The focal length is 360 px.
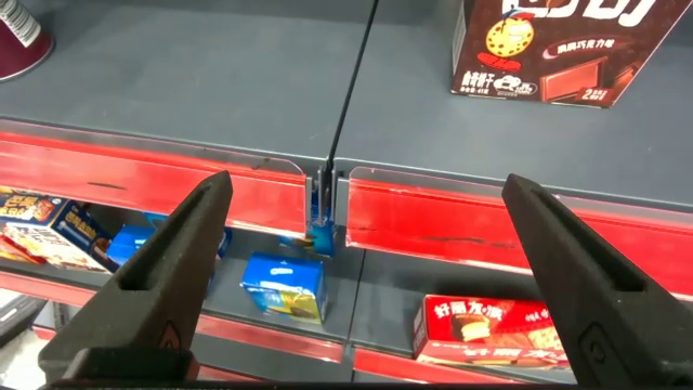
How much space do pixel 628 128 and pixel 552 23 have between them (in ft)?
0.25

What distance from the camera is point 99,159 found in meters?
0.21

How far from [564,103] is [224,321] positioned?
50.7 cm

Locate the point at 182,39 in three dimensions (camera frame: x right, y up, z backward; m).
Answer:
(-0.118, 0.113, -0.257)

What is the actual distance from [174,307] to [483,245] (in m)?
0.15

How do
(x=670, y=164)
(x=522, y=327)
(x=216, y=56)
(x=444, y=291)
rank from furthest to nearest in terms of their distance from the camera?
1. (x=444, y=291)
2. (x=522, y=327)
3. (x=216, y=56)
4. (x=670, y=164)

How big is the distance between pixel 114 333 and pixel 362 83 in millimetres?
190

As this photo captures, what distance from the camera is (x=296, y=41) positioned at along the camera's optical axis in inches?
9.78

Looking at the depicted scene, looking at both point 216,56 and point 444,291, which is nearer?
point 216,56

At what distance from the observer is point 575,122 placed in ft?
0.64

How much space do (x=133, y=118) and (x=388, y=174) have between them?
6.21 inches

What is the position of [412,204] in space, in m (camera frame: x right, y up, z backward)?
(0.034, -0.005, -0.180)

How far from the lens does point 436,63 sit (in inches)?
8.98

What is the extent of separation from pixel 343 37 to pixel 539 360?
1.453 feet

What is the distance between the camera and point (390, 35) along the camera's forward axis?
0.25 metres

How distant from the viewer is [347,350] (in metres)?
0.51

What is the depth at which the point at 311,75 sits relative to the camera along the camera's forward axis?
0.748 feet

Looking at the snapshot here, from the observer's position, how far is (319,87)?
22.2 centimetres

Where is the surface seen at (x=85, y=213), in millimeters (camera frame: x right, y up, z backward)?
(-368, -28, -498)

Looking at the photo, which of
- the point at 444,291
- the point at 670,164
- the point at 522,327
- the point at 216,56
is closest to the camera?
the point at 670,164

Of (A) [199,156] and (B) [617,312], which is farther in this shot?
(A) [199,156]

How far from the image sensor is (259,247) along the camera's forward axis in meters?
0.58

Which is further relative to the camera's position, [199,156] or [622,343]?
[199,156]
